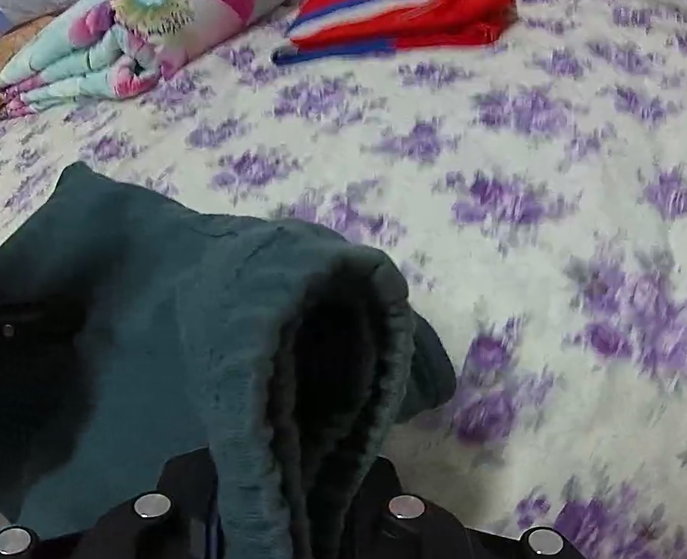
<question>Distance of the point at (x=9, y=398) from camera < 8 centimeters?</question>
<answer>No.</answer>
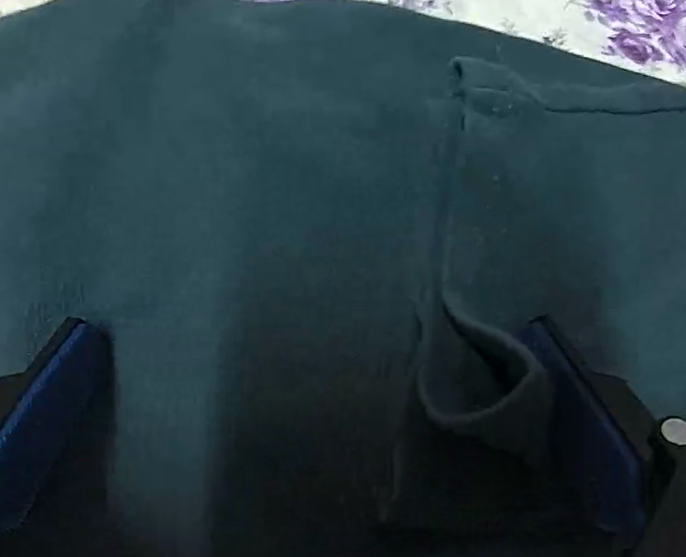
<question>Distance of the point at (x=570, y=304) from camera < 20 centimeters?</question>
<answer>Yes.</answer>
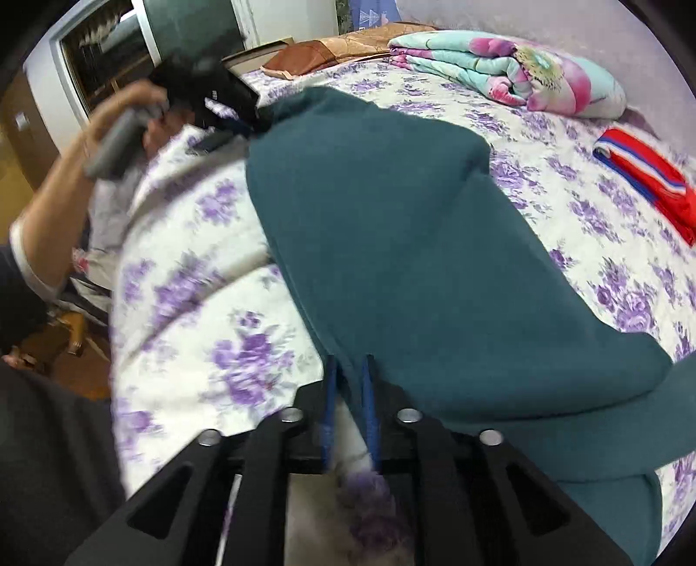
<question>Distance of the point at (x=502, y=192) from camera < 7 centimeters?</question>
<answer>No.</answer>
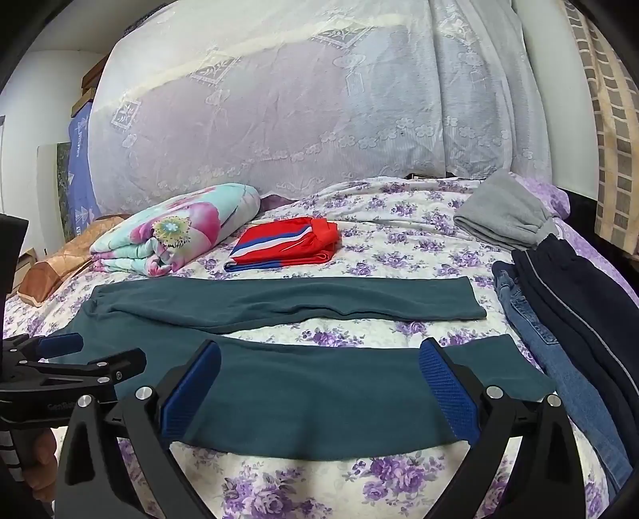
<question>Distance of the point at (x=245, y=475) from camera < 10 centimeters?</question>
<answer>No.</answer>
